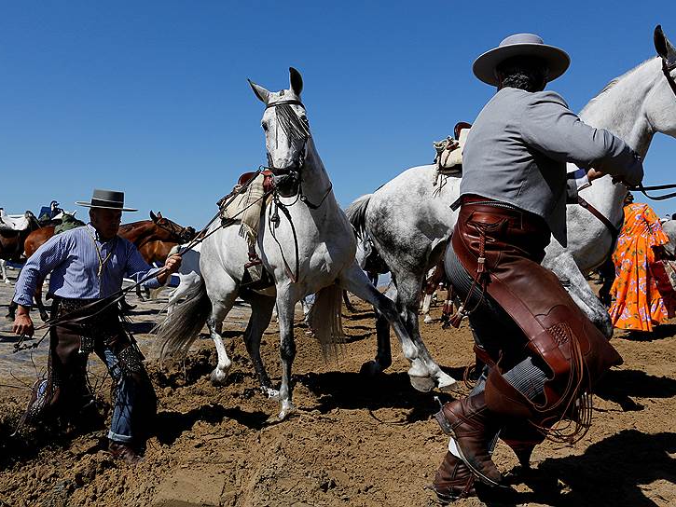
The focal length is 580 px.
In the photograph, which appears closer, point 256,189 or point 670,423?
point 670,423

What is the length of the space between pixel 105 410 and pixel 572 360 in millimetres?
3756

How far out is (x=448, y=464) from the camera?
113 inches

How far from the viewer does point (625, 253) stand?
29.9ft

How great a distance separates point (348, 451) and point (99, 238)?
230 cm

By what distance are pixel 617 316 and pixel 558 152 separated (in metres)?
6.97

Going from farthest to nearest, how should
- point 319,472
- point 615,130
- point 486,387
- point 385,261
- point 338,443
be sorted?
point 385,261, point 615,130, point 338,443, point 319,472, point 486,387

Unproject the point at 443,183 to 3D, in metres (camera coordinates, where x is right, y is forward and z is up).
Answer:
(0.98, 5.55, 0.66)

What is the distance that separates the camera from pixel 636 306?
8552 mm

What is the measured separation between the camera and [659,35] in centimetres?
438

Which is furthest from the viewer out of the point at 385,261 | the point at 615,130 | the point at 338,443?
the point at 385,261

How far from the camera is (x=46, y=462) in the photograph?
372 cm

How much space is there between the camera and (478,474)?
8.96 ft

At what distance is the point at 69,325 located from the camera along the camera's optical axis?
3960 mm

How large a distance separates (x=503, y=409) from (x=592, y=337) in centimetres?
48

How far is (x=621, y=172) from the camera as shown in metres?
2.63

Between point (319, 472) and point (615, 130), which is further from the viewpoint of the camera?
point (615, 130)

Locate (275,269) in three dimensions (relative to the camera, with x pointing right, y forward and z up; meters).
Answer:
(-0.54, 4.98, -0.14)

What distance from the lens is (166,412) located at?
4.83 m

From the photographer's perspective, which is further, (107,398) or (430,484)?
(107,398)

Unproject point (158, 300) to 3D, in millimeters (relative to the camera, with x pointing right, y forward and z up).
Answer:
(-5151, 16261, -1348)

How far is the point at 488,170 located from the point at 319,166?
237 centimetres

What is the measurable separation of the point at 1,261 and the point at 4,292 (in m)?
5.31
